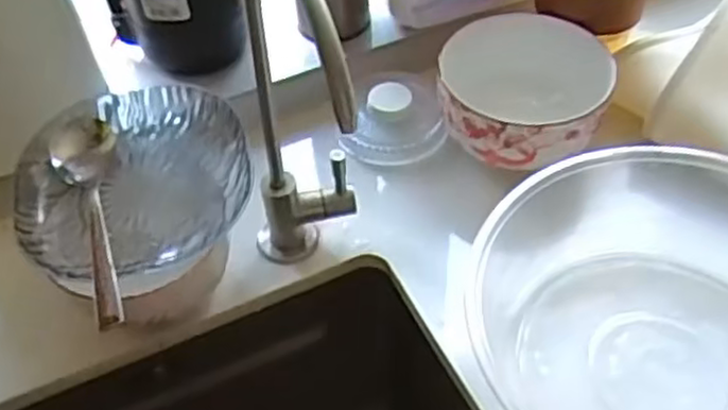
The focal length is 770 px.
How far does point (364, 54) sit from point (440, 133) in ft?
0.346

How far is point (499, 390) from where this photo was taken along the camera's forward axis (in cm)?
45.8

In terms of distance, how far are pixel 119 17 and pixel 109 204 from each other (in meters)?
0.185

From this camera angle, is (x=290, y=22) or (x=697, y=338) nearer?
(x=697, y=338)

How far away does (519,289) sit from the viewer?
1.640ft

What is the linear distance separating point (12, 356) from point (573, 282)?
14.66 inches

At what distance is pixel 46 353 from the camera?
0.511 metres

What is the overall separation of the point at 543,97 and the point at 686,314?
191 millimetres

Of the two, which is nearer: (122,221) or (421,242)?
(122,221)

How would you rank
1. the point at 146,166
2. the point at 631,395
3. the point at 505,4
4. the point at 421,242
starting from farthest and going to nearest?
the point at 505,4
the point at 421,242
the point at 146,166
the point at 631,395

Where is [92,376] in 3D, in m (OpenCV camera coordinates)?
(-0.174, 0.110, 0.492)

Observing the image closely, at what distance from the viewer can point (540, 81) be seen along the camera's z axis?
58.2cm

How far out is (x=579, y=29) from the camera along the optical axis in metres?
0.567

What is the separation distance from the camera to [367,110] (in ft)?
1.959

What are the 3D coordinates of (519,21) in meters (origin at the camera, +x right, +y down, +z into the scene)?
(0.119, -0.141, 0.588)

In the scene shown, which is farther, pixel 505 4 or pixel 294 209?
pixel 505 4

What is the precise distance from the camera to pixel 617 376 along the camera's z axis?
0.461 meters

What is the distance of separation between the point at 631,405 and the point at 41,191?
14.81 inches

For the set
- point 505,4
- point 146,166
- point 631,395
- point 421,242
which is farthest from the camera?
point 505,4

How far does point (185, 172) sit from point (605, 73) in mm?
305

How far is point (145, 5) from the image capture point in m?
0.562

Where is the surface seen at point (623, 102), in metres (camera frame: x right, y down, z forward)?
(0.195, -0.077, 0.575)

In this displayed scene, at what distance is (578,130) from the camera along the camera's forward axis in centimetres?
52.0
